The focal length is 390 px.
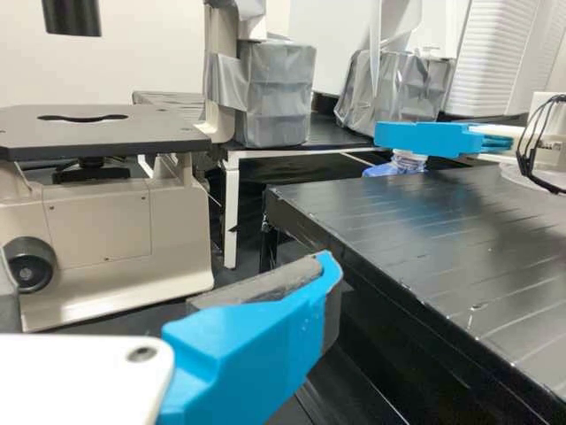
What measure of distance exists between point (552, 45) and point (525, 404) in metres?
0.655

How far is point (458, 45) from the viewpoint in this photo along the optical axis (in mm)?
513

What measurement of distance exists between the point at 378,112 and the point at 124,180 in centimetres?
31.7

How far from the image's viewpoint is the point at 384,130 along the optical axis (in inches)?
16.98

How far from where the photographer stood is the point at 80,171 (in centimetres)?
38.4

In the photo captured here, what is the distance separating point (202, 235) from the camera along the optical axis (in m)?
0.427

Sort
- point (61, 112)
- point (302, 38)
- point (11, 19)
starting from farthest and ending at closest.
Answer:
point (11, 19) > point (302, 38) > point (61, 112)

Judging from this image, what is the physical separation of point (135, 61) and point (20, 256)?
2.534 feet

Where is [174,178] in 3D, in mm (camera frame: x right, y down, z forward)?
(-116, -37, 414)

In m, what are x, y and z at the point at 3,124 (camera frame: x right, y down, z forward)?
(-0.245, -0.078, 0.342)

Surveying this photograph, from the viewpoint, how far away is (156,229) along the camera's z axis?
0.402 m

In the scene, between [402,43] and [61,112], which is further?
[402,43]

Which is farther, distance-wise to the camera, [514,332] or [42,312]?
[42,312]

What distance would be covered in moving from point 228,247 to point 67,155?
20.6 cm

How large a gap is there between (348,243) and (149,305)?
270mm

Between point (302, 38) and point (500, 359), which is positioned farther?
point (302, 38)

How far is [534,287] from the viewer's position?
0.207 metres

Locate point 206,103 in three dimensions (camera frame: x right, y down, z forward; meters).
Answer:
(-0.085, -0.122, 0.432)

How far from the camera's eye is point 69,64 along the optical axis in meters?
0.916

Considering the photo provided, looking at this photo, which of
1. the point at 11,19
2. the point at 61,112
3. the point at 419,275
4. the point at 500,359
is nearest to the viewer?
the point at 500,359

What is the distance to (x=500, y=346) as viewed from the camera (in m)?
0.160

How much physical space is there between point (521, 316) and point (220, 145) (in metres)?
0.331

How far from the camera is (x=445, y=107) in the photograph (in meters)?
0.540
